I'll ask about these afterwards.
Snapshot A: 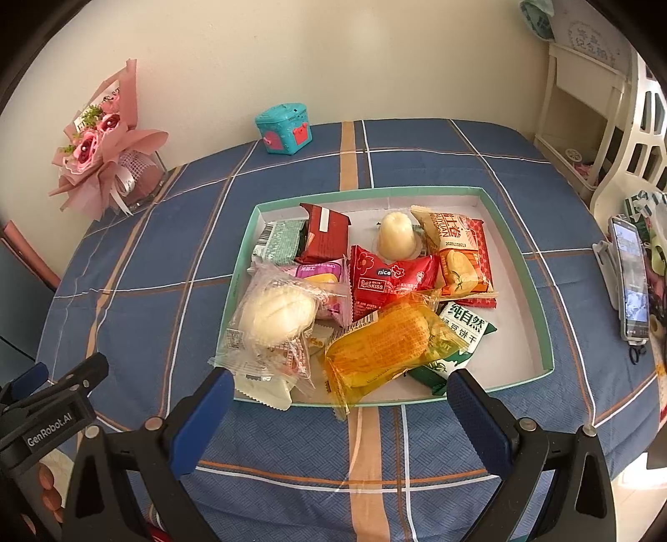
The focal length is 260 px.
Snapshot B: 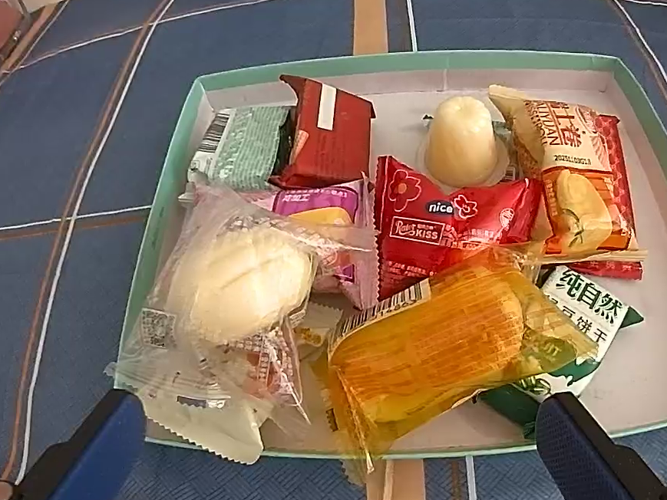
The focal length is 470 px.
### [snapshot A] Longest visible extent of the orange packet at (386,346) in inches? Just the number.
3.3

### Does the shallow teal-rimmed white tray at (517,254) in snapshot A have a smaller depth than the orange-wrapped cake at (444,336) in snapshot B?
no

